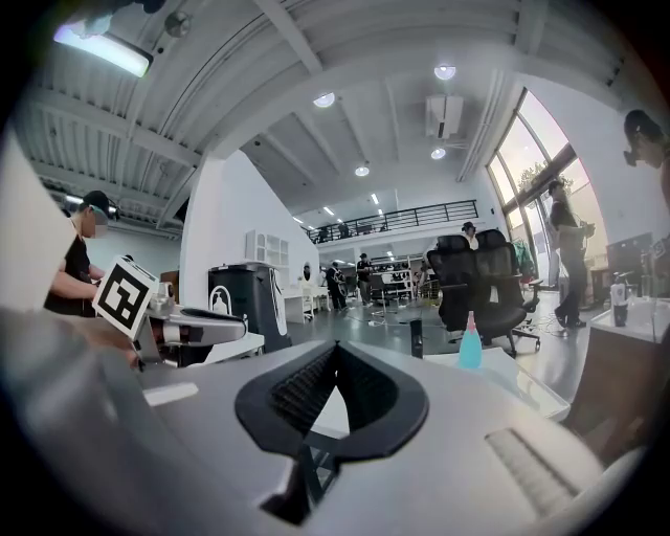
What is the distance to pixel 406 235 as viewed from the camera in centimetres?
558.6

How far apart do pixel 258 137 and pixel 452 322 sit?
679.1cm

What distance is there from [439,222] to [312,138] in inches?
220.11

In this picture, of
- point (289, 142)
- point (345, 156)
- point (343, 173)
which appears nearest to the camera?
point (289, 142)

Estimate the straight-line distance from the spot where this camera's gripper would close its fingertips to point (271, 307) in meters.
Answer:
1.626

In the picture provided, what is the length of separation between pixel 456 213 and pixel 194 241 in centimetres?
725.3

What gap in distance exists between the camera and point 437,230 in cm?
512.5

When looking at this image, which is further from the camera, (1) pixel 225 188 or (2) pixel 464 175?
(2) pixel 464 175

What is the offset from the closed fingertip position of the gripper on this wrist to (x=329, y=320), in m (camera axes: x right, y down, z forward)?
(-0.190, 1.215, 3.325)

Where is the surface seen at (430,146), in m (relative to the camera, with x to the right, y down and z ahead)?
(3.409, -4.363, 4.514)

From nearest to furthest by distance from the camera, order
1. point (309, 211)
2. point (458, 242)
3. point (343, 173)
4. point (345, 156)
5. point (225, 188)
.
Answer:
1. point (458, 242)
2. point (225, 188)
3. point (345, 156)
4. point (343, 173)
5. point (309, 211)

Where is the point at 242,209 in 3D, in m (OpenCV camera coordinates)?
(-1.818, -1.039, 2.653)

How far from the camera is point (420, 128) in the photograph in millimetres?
3920

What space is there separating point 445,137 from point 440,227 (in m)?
3.032

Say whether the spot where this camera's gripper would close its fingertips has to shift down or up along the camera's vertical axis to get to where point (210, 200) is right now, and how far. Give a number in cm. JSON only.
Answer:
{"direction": "up", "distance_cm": 75.1}

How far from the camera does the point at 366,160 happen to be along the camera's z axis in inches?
225.86

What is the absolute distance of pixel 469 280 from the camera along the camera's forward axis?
1.163m

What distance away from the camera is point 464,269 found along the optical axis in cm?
119.8

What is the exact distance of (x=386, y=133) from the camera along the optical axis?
449.8cm

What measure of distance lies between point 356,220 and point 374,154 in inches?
112.98

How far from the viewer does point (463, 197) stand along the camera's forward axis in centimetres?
500.8

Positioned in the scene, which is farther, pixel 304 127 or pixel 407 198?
pixel 407 198

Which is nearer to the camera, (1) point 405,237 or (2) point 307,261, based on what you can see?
(2) point 307,261

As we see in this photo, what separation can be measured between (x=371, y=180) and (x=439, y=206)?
9.839 feet

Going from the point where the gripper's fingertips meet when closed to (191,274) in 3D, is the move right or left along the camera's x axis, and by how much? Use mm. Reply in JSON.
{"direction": "left", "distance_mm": 1365}

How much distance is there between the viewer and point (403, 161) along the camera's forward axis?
18.331 feet

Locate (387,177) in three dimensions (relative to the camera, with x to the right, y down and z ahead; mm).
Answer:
(2094, -3666, 6004)
